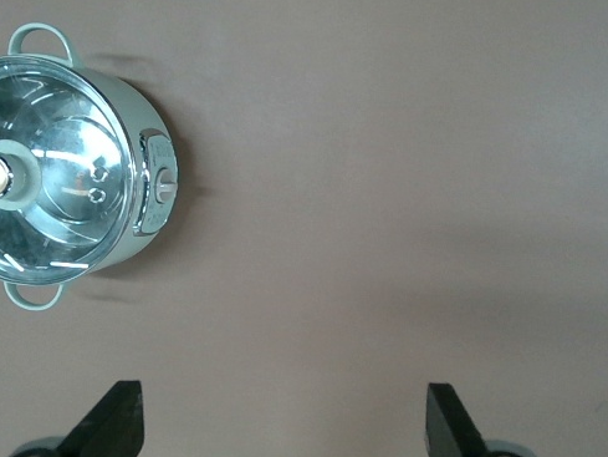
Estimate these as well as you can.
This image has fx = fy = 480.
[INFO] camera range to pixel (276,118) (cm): 61.1
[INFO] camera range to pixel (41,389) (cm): 70.0
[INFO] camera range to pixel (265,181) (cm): 62.4
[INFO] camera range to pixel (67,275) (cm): 52.3
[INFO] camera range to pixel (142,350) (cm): 67.6
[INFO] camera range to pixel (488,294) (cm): 61.6
